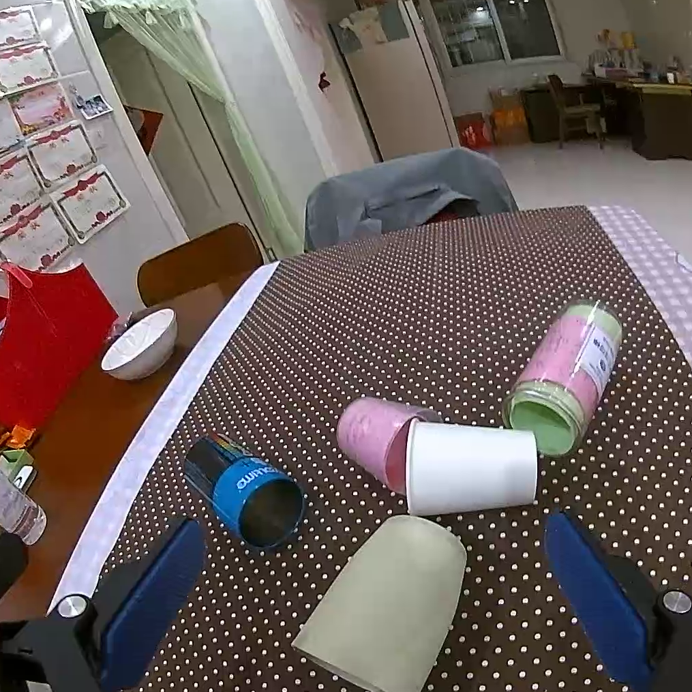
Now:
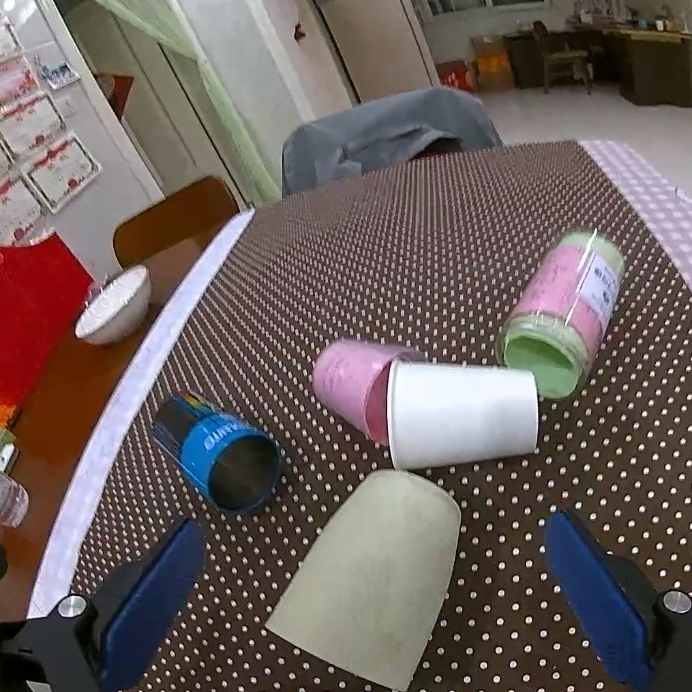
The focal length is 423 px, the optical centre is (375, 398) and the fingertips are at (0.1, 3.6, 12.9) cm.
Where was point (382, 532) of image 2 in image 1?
[397, 567]
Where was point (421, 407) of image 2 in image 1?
[436, 462]
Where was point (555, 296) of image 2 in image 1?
[557, 365]
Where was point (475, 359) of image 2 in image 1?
[484, 420]
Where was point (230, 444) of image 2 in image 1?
[260, 486]
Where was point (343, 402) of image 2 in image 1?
[365, 455]
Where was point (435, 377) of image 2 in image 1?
[448, 436]
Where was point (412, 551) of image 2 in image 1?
[423, 585]
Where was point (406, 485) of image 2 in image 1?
[419, 528]
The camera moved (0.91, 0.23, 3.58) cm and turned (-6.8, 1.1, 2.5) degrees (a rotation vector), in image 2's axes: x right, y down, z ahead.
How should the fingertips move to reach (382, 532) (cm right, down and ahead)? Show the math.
In image 1: (397, 567)
Lens distortion: too large to triangulate
Depth ≈ 19.7 cm
Right of the camera ≈ 0.3 cm
Down from the camera ≈ 6.5 cm
From the fingertips = (right, down, depth) − fingertips = (0.3, 6.5, 19.7) − (0.1, 3.6, 12.9) = (0.2, 2.9, 6.8) cm
Between the fingers? no
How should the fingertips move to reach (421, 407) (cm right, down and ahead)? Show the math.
In image 1: (436, 462)
Lens distortion: small
With the camera's turn undone = (436, 462) rotated by (6.8, -1.1, -2.5) degrees = (429, 409)
Disparity in x = 429 − 421 = 8 px, too small to triangulate
Depth ≈ 24.1 cm
Right of the camera = (x − centre x) × depth / focal length = (421 − 375) × 24.1 / 423 = 2.6 cm
Down from the camera = (y − centre y) × depth / focal length = (407 − 398) × 24.1 / 423 = 0.5 cm
From the fingertips = (right, down, depth) − fingertips = (2.6, 0.5, 24.1) − (0.1, 3.6, 12.9) = (2.5, -3.1, 11.2) cm
Between the fingers? no
